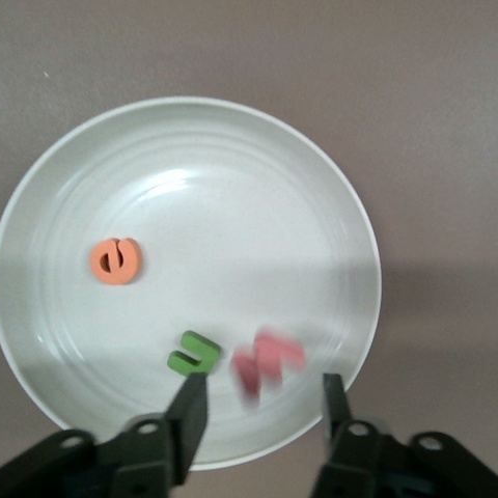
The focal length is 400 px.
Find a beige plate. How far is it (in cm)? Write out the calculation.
Position in the image: (186, 144)
Edges: (1, 218), (373, 338)
Size in the image = √((373 - 1)² + (338 - 218)²) = 391 px
Physical size ≈ 19.9 cm
Depth = focal length × physical size / size in the image = 400 × 19.9 / 391 = 20.4 cm
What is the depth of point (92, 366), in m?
0.226
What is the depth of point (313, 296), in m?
0.233
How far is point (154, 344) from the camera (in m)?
0.231
